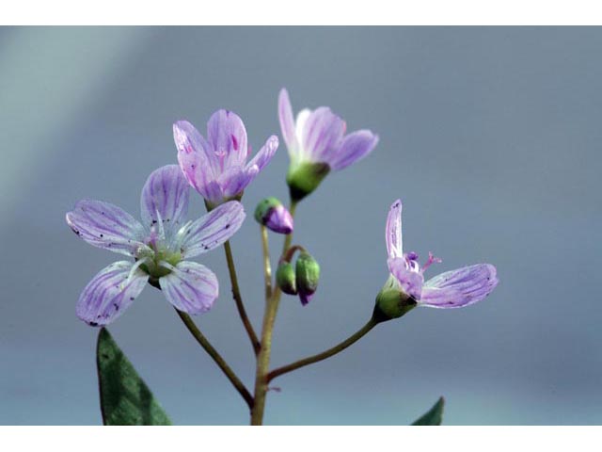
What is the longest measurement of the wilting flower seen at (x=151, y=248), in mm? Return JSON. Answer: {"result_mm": 17}
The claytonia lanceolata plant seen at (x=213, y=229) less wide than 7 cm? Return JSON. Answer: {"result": true}
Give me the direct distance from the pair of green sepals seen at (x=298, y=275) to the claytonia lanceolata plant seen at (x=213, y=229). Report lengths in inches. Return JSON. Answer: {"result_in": 0.4}
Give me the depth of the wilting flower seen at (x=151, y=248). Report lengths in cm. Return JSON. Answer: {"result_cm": 10.8}
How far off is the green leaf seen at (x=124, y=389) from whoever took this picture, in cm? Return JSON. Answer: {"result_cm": 10.8}
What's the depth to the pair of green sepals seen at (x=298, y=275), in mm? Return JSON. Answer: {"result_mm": 100}
